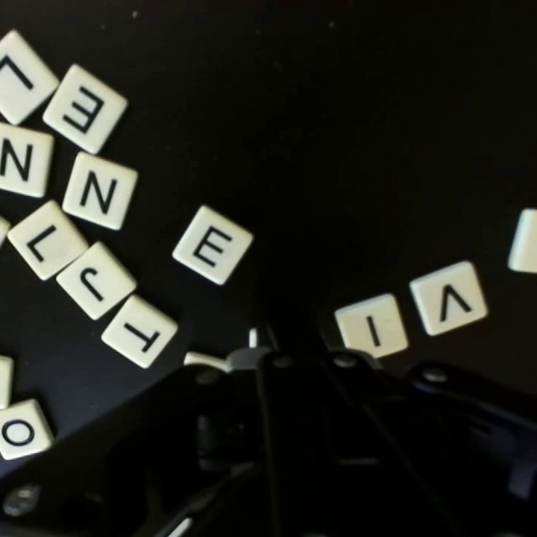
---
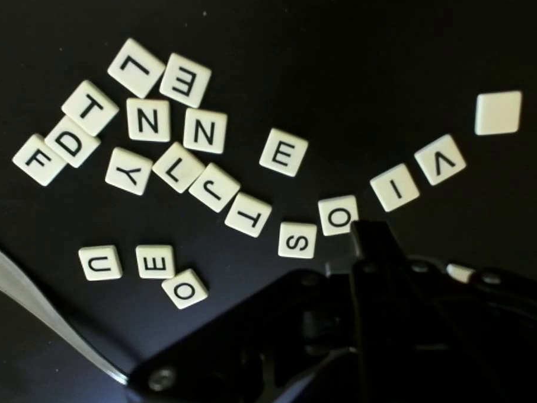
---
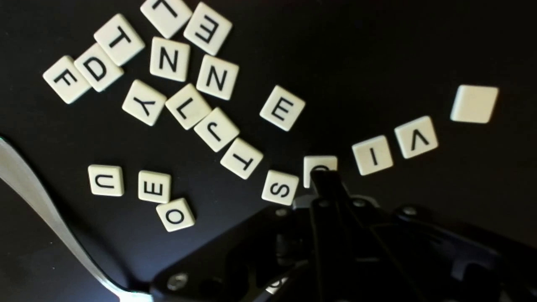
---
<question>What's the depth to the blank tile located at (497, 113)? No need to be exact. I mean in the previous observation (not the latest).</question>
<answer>20 cm</answer>
